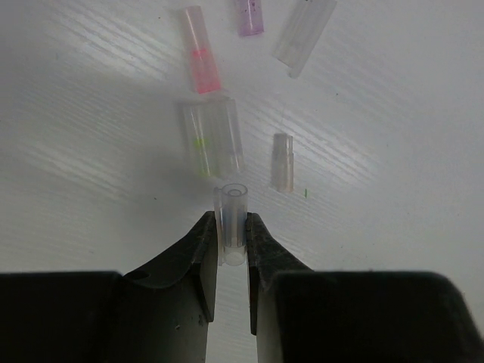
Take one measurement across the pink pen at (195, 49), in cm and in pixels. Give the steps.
True span ~ 1.1 cm
Opposite edges: (188, 52), (209, 46)
Span in the image = sqrt((209 - 188)**2 + (52 - 46)**2) = 22 px
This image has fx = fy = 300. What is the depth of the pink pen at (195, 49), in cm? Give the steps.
Depth = focal length * true span / span in the image = 300 * 1.1 / 22 = 15.0 cm
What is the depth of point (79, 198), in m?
0.158
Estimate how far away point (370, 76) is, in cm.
17.3
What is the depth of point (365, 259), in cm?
21.3
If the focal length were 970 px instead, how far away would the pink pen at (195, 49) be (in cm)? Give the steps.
Depth = focal length * true span / span in the image = 970 * 1.1 / 22 = 48.5 cm
